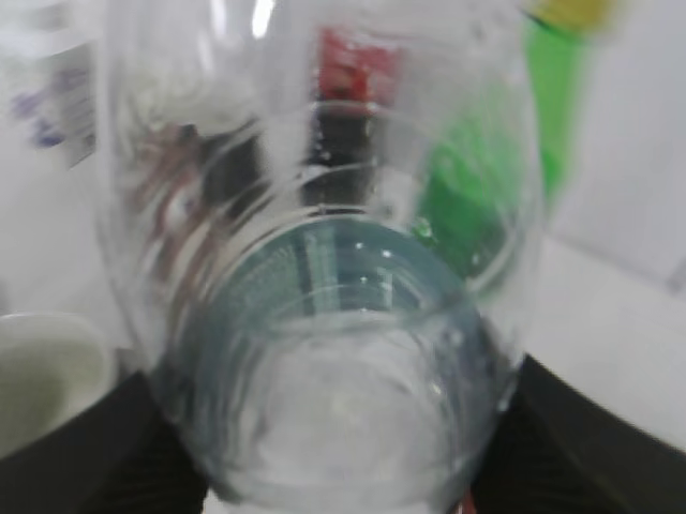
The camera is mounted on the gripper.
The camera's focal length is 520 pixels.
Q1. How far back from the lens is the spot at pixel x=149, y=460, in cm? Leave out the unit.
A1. 6.7

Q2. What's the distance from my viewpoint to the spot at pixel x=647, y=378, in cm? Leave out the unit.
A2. 31.0

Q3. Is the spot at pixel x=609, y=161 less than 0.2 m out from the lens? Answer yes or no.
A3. no

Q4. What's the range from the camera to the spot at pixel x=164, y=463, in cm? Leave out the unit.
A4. 7.2

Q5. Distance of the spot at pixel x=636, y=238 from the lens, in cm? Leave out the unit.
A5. 38.2

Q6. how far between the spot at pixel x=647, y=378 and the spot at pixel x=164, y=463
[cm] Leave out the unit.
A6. 31.6

